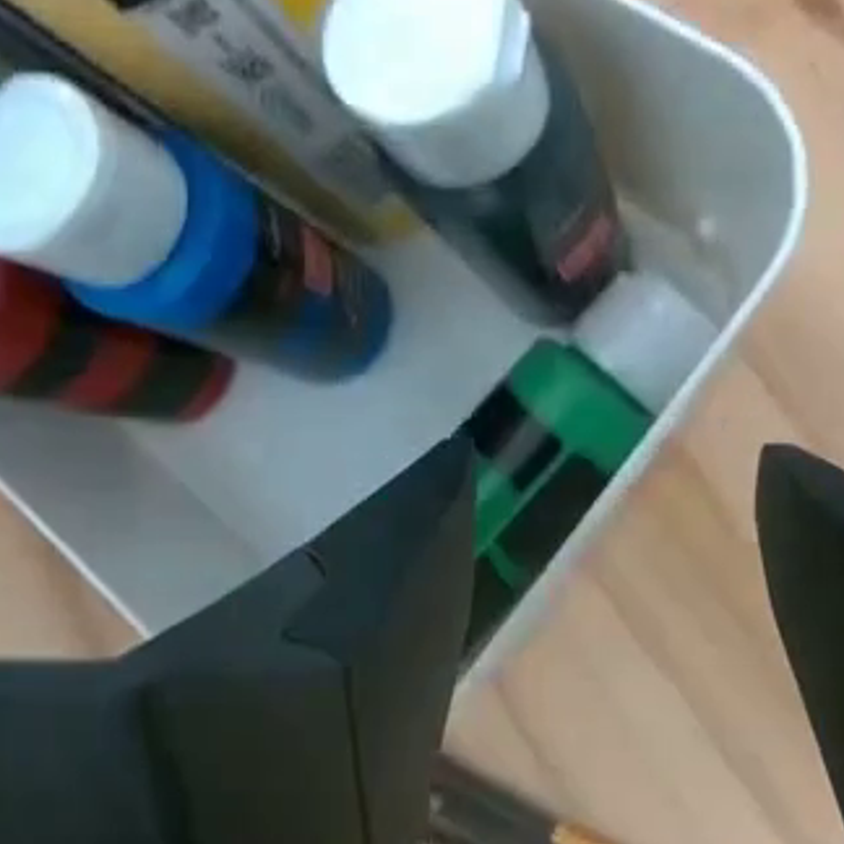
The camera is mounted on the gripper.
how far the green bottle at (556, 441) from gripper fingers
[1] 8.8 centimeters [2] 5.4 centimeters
2
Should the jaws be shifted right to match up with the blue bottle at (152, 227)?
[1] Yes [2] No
2
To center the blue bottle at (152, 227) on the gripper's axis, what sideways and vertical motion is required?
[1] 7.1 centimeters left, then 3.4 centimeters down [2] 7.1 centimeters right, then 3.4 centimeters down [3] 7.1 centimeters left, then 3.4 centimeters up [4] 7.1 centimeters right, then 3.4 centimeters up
3
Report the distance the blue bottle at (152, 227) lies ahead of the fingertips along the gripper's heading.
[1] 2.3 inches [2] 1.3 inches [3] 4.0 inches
2
